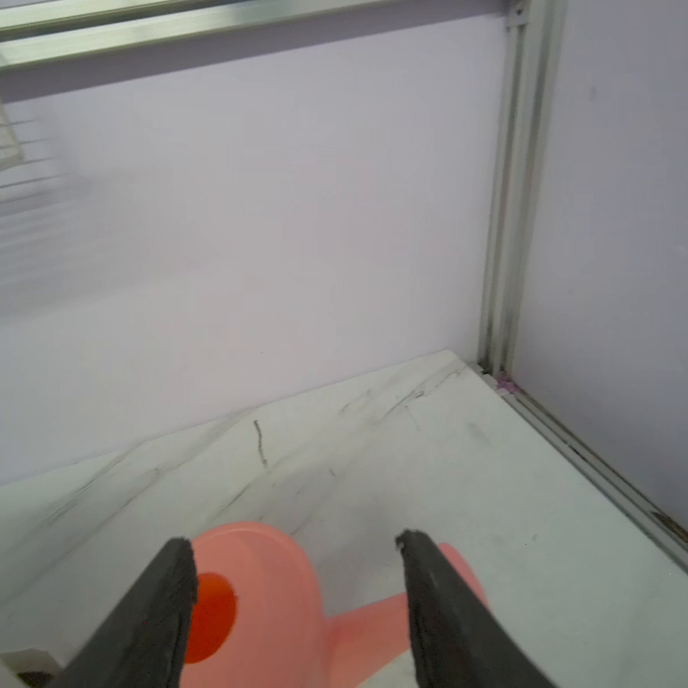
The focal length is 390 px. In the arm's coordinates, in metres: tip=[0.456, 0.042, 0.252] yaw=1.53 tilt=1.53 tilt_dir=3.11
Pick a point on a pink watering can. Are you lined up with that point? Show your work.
Pink watering can: at (262, 638)
Spot straight below the gripper: below the picture
Offset right in the picture ~ -0.034 m
Offset up in the picture ~ 0.035 m
Picture right, in the arm's axes = (cos(yaw), sin(yaw)) = (cos(1.53), sin(1.53)) = (0.041, 0.999)
Picture up, in the arm's axes = (-sin(yaw), cos(yaw)) = (-0.999, 0.041)
Move = offset right * picture right + offset up * picture up = -0.034 * (0.041, 0.999) + 0.035 * (-0.999, 0.041) = (-0.036, -0.033) m
Target = tip + move = (0.456, 0.042) + (-0.036, -0.033) = (0.420, 0.009) m
Length of the move = sqrt((-0.036)**2 + (-0.033)**2) = 0.049 m
Lined up (within 0.02 m)? 0.049 >= 0.02, so no
